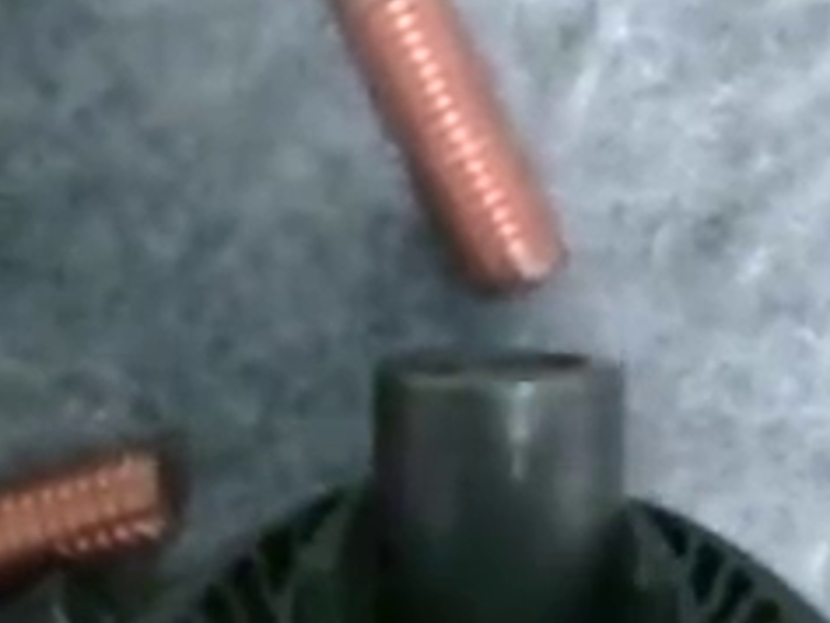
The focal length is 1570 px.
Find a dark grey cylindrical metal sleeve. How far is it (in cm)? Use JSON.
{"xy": [492, 512], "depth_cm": 11.0}
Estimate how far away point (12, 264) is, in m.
0.13
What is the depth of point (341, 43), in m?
0.14
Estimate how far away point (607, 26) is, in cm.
14.1
